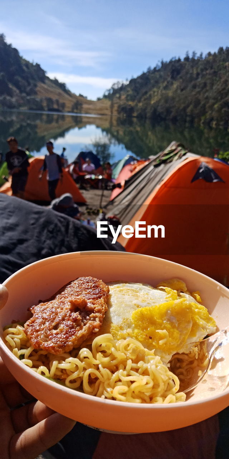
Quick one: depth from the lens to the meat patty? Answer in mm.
271 mm
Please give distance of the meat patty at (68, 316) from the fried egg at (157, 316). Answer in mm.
73 mm
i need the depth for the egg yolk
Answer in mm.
278 mm
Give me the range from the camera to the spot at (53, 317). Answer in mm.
271 mm
